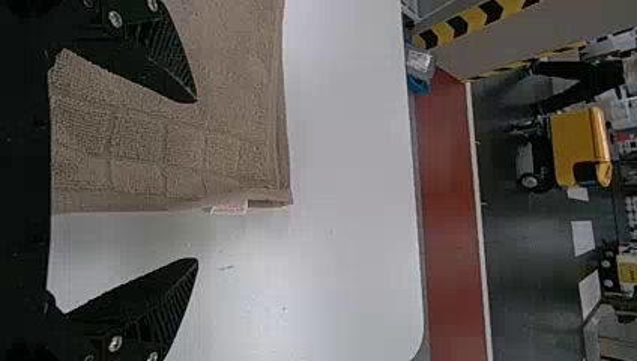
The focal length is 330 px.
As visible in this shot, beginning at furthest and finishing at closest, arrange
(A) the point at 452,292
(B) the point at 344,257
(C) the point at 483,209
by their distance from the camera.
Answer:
1. (C) the point at 483,209
2. (A) the point at 452,292
3. (B) the point at 344,257

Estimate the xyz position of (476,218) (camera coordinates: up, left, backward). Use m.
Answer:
(-0.319, -1.234, -2.612)

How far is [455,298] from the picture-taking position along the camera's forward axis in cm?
221.6

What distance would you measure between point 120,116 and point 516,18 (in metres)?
2.198

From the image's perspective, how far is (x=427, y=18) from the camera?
2.036 metres

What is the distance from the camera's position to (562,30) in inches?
75.95

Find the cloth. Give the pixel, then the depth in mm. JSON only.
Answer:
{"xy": [166, 143], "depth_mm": 215}

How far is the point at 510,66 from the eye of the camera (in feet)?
7.835

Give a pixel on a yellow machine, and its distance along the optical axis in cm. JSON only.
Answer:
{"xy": [579, 143], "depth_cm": 307.8}

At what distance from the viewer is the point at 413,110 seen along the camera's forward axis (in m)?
2.091

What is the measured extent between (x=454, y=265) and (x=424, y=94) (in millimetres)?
1202

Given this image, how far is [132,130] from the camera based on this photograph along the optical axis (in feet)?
0.661

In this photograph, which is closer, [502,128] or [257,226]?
[257,226]

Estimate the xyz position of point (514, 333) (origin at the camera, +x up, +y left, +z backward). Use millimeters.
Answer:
(-1399, -1737, -2937)

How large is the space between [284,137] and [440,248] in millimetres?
2093

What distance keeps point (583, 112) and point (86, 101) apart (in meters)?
4.004

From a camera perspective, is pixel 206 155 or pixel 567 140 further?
pixel 567 140

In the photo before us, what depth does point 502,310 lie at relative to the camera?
2790mm

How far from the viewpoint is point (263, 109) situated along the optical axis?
27.0cm
